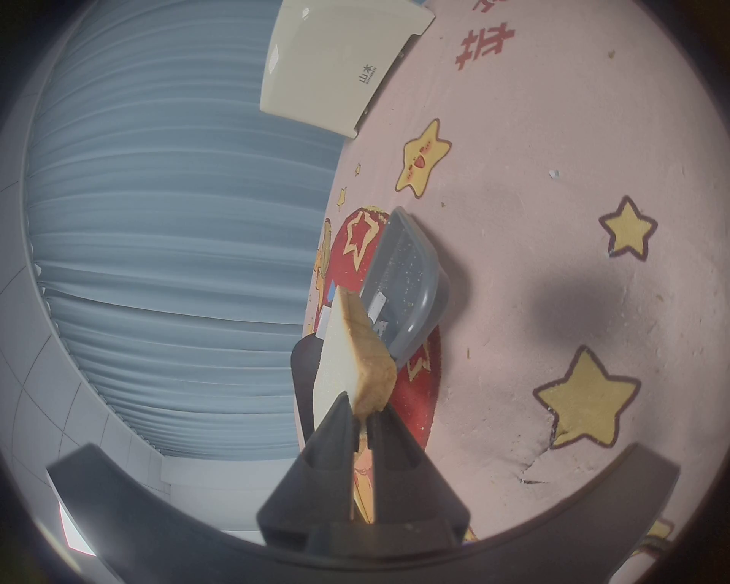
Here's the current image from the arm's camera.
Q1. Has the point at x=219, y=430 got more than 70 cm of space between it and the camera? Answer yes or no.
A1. yes

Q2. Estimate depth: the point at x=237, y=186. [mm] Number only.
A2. 660

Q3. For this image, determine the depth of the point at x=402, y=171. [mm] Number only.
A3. 149

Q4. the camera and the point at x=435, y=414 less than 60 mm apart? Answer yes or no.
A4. no

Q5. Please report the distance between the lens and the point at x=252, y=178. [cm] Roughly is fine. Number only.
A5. 67

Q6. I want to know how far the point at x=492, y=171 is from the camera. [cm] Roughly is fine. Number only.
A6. 8

